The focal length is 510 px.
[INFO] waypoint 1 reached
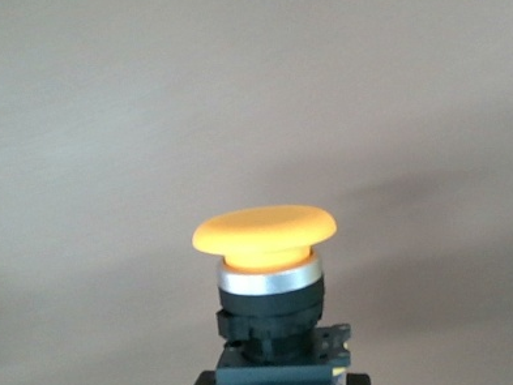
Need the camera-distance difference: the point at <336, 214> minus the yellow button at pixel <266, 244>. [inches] 5.1
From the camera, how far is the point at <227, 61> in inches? 10.0
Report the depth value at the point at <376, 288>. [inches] 10.1
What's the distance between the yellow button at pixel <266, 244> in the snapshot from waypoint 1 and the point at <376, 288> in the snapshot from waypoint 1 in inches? 5.8
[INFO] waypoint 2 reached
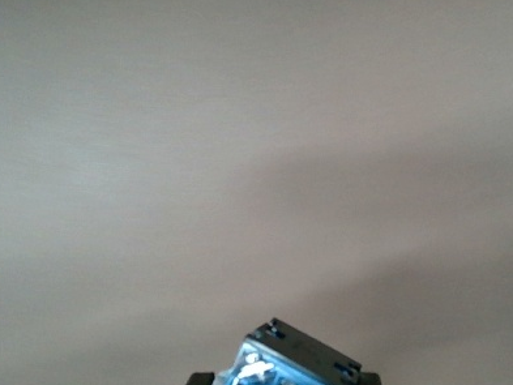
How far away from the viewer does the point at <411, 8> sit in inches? 9.6
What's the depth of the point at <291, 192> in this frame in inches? 10.1
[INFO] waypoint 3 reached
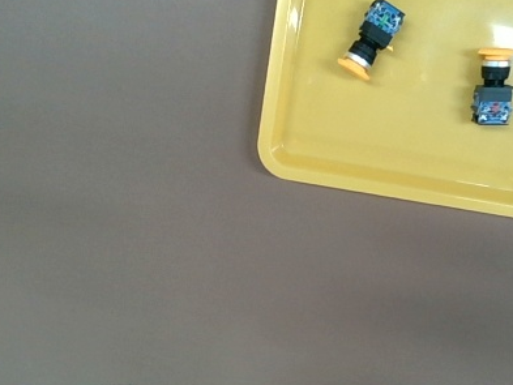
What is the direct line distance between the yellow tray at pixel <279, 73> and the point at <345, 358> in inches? 14.1
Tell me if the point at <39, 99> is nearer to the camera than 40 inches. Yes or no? Yes.
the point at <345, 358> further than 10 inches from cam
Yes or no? Yes.
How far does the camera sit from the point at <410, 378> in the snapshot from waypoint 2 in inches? 10.1
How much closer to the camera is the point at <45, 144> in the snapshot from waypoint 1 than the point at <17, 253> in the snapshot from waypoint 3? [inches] 14.8
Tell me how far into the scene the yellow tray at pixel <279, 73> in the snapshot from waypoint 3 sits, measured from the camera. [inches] 21.1
